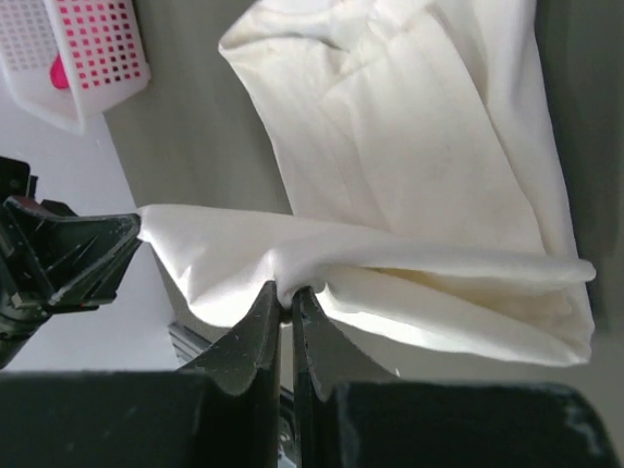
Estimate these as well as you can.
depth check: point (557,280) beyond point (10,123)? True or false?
false
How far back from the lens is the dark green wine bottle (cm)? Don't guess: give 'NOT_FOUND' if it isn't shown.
NOT_FOUND
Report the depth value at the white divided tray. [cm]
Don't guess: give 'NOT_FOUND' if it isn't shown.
NOT_FOUND
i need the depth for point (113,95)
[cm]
47.7
